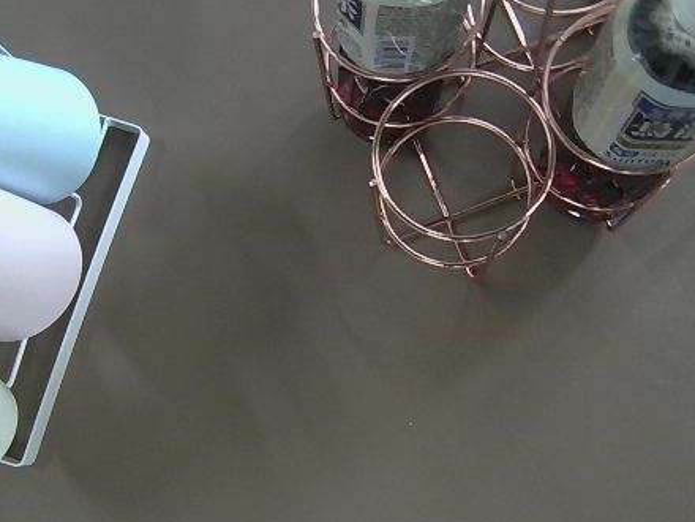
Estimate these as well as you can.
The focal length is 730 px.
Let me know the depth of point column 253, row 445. 0.448 metres.
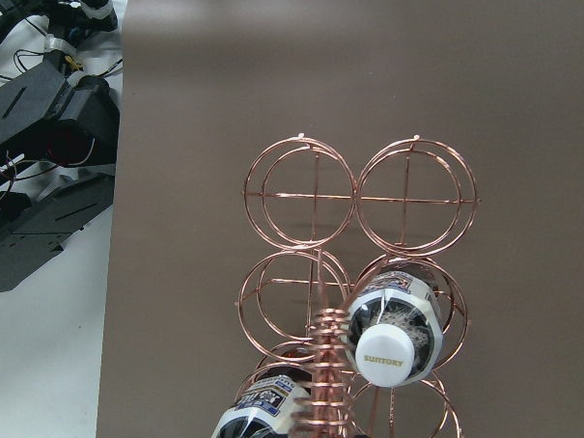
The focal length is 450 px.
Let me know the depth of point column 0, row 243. 0.482 metres.
